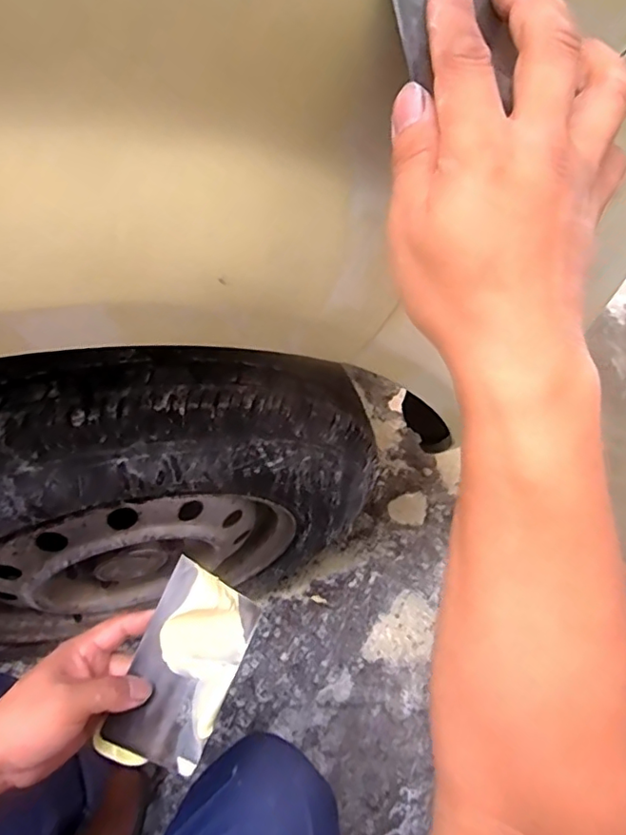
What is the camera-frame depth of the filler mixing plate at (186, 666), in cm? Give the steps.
Edges: (217, 577), (127, 766)
Real size across the view: about 15.5 cm
Apparent size = sqrt((217 - 127)^2 + (766 - 577)^2) = 209 px
Focal length: about 550 px
Distance from the camera = focal length * real size / apparent size = 550 * 15.5 / 209 = 40.8 cm
